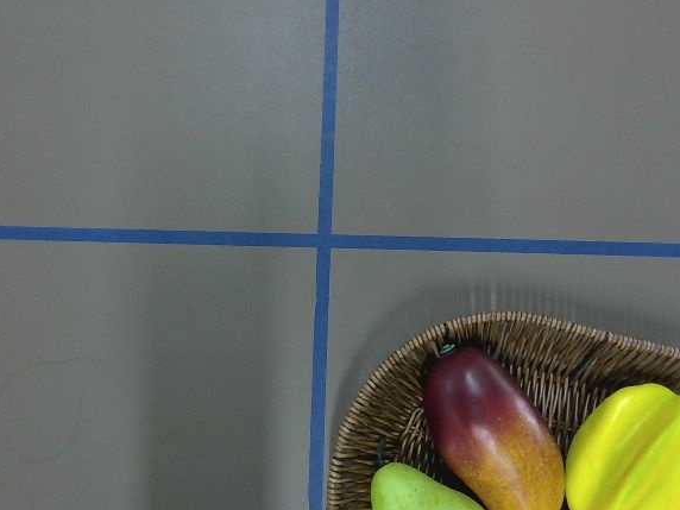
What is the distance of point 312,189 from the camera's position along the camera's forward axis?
15.98 inches

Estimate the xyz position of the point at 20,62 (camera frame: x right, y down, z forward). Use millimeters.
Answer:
(-243, -146, 417)

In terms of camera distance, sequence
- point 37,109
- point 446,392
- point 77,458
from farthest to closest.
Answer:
1. point 37,109
2. point 77,458
3. point 446,392

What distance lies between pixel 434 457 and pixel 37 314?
0.300 m

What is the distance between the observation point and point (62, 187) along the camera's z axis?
406 mm

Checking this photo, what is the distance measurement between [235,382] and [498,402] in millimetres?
180

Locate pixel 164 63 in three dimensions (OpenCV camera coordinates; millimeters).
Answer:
(-133, -145, 417)

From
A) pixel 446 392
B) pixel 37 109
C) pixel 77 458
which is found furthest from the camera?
pixel 37 109

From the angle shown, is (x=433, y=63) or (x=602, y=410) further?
(x=433, y=63)

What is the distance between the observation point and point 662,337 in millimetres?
394

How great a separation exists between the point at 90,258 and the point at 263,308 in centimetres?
13.1

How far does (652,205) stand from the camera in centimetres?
40.5

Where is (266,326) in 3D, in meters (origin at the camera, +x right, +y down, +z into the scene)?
(-0.053, 0.051, 0.395)

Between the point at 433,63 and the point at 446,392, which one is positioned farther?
the point at 433,63

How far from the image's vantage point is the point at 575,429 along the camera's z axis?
1.226 ft

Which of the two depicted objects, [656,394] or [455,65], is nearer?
[656,394]

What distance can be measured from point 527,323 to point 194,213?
245mm

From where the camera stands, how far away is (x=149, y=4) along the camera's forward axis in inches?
16.62

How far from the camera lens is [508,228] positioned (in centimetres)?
40.3

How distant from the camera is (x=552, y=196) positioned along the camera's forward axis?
1.330 feet

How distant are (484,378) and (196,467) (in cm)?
20.9

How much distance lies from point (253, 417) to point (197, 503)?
2.75 inches

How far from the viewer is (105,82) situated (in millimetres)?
415
